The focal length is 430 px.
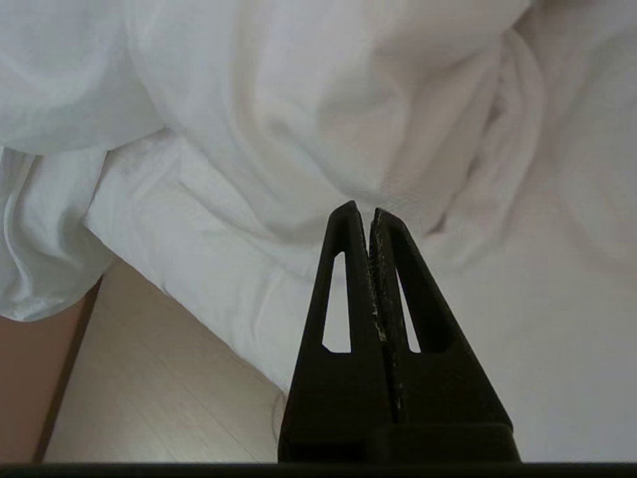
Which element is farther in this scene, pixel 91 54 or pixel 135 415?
pixel 135 415

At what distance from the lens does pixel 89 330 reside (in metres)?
1.788

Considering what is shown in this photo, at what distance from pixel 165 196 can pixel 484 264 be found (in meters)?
0.359

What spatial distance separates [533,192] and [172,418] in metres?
1.489

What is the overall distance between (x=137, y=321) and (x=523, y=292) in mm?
1650

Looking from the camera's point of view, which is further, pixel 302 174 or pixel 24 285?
pixel 24 285

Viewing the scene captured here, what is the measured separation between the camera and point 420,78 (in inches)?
6.15

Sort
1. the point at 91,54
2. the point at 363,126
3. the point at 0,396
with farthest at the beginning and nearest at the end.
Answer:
the point at 0,396 > the point at 91,54 > the point at 363,126

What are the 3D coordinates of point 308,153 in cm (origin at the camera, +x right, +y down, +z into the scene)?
(-0.3, -3.1, 15.6)

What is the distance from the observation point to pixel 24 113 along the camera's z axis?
454mm

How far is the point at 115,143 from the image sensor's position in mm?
488

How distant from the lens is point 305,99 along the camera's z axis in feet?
0.478

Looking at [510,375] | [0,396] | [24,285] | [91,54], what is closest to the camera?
[510,375]

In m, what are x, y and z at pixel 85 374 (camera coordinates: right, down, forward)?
(-0.915, 0.536, 1.737)

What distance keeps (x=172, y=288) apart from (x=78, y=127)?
0.638 feet

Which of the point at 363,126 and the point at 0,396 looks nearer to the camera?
the point at 363,126

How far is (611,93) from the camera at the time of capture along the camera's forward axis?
0.205m

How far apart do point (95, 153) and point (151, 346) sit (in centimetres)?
116.1

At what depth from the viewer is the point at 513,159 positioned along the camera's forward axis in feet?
0.706

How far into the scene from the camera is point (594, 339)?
18.6 cm

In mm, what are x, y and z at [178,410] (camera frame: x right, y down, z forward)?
(-454, 560, 1426)

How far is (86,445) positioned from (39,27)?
1723 mm

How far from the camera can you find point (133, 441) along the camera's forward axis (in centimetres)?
153.3
